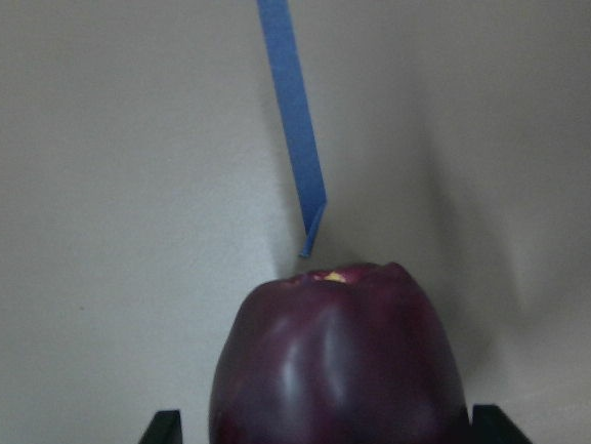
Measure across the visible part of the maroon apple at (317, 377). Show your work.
True span ≈ 7.5 cm
Edge pixels: (214, 377), (459, 377)
Apparent span = 459 - 214 = 245 px
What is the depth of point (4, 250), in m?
0.213
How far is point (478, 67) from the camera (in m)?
0.140
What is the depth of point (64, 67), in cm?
17.5
